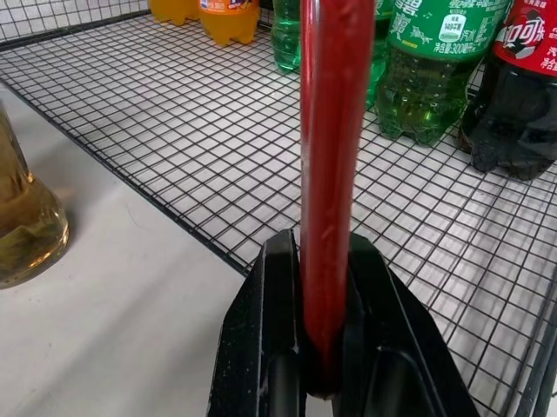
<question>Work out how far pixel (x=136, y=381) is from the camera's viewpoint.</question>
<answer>About 12.9 cm</answer>
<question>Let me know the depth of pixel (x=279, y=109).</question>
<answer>About 27.9 cm</answer>
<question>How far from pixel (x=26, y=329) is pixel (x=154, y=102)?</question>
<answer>About 19.6 cm</answer>
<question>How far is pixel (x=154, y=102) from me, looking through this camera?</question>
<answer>About 28.2 cm</answer>
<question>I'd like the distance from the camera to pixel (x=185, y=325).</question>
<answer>About 14.6 cm</answer>
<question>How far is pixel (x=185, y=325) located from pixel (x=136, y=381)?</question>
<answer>About 2.7 cm</answer>
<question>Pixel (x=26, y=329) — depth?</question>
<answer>About 14.3 cm</answer>
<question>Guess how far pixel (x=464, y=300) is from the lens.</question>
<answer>About 15.9 cm</answer>
